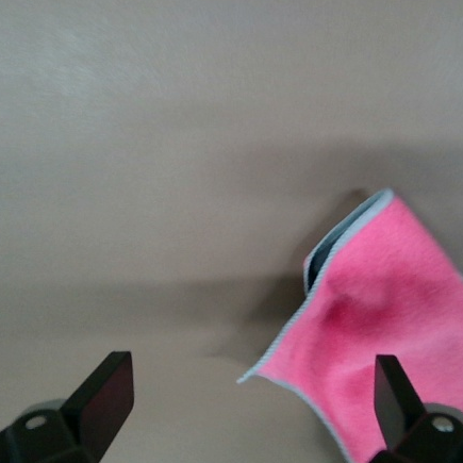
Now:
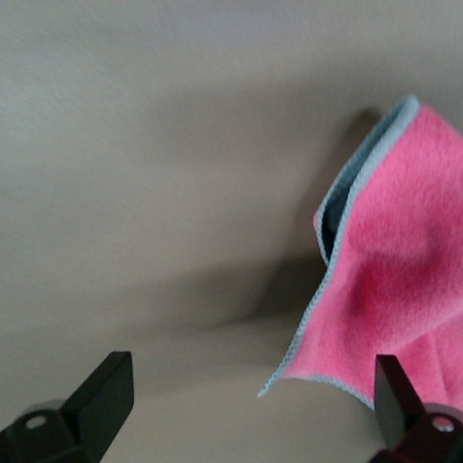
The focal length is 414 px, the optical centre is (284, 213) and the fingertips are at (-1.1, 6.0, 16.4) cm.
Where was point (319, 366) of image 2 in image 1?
[287, 373]
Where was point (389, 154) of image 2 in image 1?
[365, 227]
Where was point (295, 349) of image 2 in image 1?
[270, 354]
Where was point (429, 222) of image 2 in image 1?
[387, 281]
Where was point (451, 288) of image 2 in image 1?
[394, 333]
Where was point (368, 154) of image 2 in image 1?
[351, 224]
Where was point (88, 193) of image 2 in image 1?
[148, 208]
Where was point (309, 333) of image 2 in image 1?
[284, 344]
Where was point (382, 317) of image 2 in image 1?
[341, 345]
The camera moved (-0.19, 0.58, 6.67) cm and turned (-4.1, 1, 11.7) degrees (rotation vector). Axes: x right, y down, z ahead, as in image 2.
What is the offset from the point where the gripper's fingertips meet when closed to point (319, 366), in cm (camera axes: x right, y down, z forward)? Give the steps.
Same point in image 1: (287, 373)
Lens distortion: small
With the camera's turn undone = (287, 373) rotated by (4.1, -1, -11.7) degrees = (308, 337)
Disparity in y = 337 - 366 = -29 px
Pixels from centre = 337 - 213 = 124 px
Depth = (focal length * move down - pixels from centre * move ahead) / disparity = (414 * 0.58 - 124 * 6.67) / (-29) = (240.12 - 827.08) / (-29) = -586.96 / (-29) = 20.2 cm
Right of the camera = (x - centre x) * depth / focal length = (319 - 284) * 20.2 / 414 = 1.7 cm
Down from the camera = (y - centre y) * depth / focal length = (366 - 213) * 20.2 / 414 = 7.5 cm
Offset = (right, down, depth) - fingertips = (1.7, 7.5, 20.2) - (-1.1, 6.0, 16.4) = (2.8, 1.5, 3.8) cm
Would the fingertips close on that exact spot? no
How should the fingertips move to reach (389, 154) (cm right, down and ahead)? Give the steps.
Same point in image 1: (365, 227)
Lens distortion: small
With the camera's turn undone = (365, 227) rotated by (4.1, -1, -11.7) degrees = (356, 182)
Disparity in x = 356 - 389 = -33 px
Pixels from centre = 356 - 284 = 72 px
Depth = (focal length * move right - pixels from centre * move ahead) / disparity = (414 * (-0.19) - 72 * 6.67) / (-33) = (-78.66 - 480.24) / (-33) = -558.9 / (-33) = 16.9 cm
Right of the camera = (x - centre x) * depth / focal length = (389 - 284) * 16.9 / 414 = 4.3 cm
Down from the camera = (y - centre y) * depth / focal length = (154 - 213) * 16.9 / 414 = -2.4 cm
Offset = (right, down, depth) - fingertips = (4.3, -2.4, 16.9) - (-1.1, 6.0, 16.4) = (5.4, -8.4, 0.5) cm
Would the fingertips close on that exact spot? no
